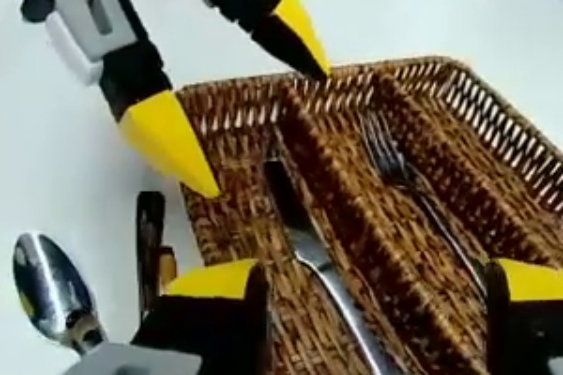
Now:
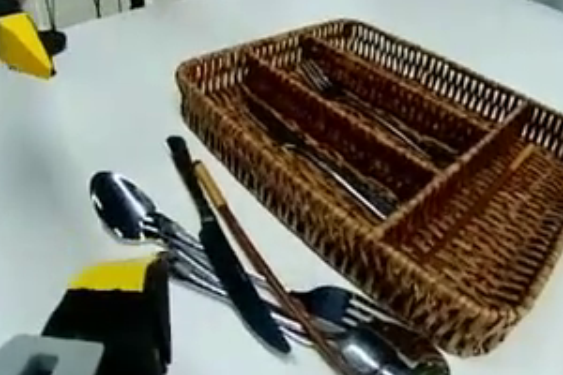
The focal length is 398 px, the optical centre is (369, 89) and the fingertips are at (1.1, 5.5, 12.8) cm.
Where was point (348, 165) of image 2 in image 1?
[381, 318]
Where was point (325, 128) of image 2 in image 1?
[363, 254]
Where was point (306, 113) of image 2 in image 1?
[343, 221]
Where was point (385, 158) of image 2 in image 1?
[433, 340]
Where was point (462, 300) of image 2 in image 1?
out of view
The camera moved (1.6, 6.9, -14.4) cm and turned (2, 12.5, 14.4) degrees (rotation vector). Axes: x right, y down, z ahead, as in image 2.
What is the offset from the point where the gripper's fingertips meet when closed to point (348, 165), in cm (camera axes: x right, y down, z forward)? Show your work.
Same point in image 1: (381, 318)
Lens distortion: too large to triangulate
Depth: about 33.5 cm
Right of the camera: about -1.9 cm
Down from the camera: about 6.6 cm
From the fingertips = (right, down, depth) - fingertips = (-1.9, 6.6, 33.5) - (1.1, 5.5, 12.8) = (-3.0, 1.1, 20.7) cm
Between the fingers? no
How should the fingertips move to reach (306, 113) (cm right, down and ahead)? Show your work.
Same point in image 1: (343, 221)
Lens distortion: small
Corrected for the turn = (343, 221) rotated by (-2, -12.5, -14.4) degrees = (291, 254)
Disparity in y = 254 - 113 = 141 px
Pixels from centre = 254 - 89 = 165 px
Depth = (focal length * move down - pixels from centre * move ahead) / disparity = (398 * 6.9 - 165 * (-14.4)) / 141 = (2746.2 - (-2376)) / 141 = 5122.2 / 141 = 36.3 cm
Right of the camera = (x - centre x) * depth / focal length = (306 - 369) * 36.3 / 398 = -5.7 cm
Down from the camera = (y - centre y) * depth / focal length = (113 - 89) * 36.3 / 398 = 2.2 cm
From the fingertips = (right, down, depth) - fingertips = (-5.7, 2.2, 36.3) - (1.1, 5.5, 12.8) = (-6.8, -3.3, 23.5) cm
Between the fingers? no
